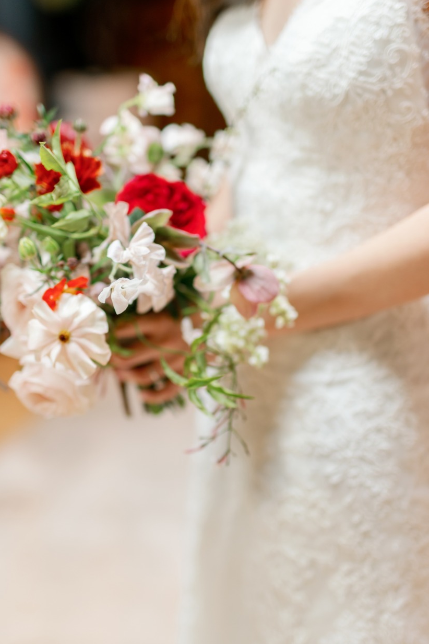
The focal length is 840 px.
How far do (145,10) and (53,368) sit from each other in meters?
4.70

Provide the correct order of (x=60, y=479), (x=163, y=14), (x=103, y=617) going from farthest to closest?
(x=163, y=14) > (x=60, y=479) > (x=103, y=617)

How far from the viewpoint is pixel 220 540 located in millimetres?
1155

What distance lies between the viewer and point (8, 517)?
2.87m

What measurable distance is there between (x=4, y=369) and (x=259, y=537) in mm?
3497

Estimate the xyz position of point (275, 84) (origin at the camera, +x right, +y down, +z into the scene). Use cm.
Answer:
(7, -28, 100)

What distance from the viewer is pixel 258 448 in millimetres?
1078

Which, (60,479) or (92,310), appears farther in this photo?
(60,479)

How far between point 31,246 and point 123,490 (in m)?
2.39

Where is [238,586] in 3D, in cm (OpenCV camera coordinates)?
(3, 36, 111)

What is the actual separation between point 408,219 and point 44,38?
4622mm

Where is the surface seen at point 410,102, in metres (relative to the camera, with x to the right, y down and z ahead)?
(0.22, -0.24, 0.94)

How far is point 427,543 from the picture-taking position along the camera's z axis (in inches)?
39.5

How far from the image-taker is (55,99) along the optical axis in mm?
5169

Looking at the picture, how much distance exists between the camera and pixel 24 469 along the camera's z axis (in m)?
3.31

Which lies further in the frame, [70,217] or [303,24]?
[303,24]

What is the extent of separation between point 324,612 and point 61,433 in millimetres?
2797

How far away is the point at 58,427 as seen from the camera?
377 centimetres

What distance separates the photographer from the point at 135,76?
17.1 feet

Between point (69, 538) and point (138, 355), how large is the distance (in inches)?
75.5

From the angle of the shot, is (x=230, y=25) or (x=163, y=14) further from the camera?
(x=163, y=14)

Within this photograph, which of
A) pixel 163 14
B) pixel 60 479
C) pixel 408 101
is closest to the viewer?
pixel 408 101

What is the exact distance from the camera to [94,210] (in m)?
0.86
